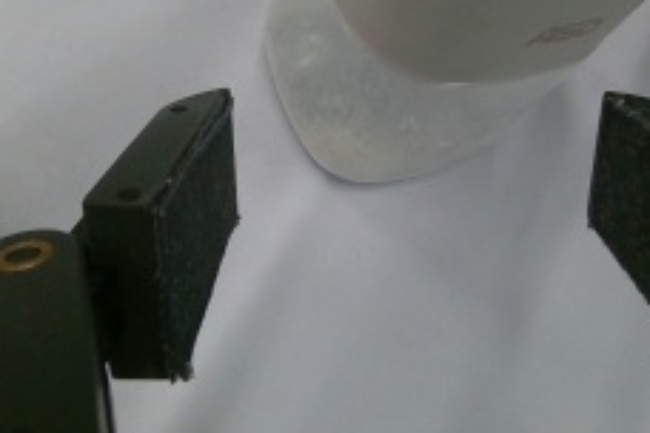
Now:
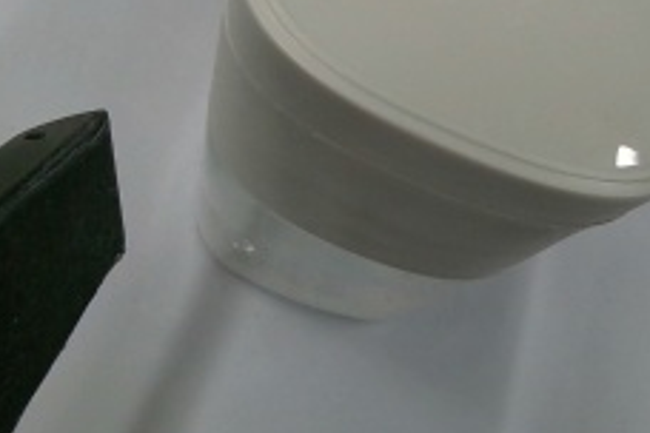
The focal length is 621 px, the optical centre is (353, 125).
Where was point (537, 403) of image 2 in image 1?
[532, 223]
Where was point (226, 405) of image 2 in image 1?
[266, 159]
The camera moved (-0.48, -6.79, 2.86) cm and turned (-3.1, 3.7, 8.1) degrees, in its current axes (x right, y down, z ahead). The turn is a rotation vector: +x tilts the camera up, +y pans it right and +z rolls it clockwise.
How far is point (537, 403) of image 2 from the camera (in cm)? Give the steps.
Same point in image 1: (532, 223)
Lens distortion: small
With the camera's turn undone = (532, 223) rotated by (3.1, -3.7, -8.1) degrees = (498, 165)
Parallax in y = 165 − 403 = -238 px
Pixels from centre = 165 − 125 = 40 px
Depth = (focal length × move down − pixels from centre × move ahead) / parallax = (621 × (-6.79) − 40 × 2.86) / (-238) = (-4216.59 − 114.4) / (-238) = -4330.99 / (-238) = 18.2 cm
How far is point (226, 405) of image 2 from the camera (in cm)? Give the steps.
Same point in image 1: (266, 159)
Lens distortion: small
With the camera's turn undone = (266, 159) rotated by (3.1, -3.7, -8.1) degrees = (228, 141)
Parallax in y = 141 − 405 = -264 px
Pixels from centre = 141 − 125 = 16 px
Depth = (focal length × move down − pixels from centre × move ahead) / parallax = (621 × (-6.79) − 16 × 2.86) / (-264) = (-4216.59 − 45.76) / (-264) = -4262.35 / (-264) = 16.1 cm
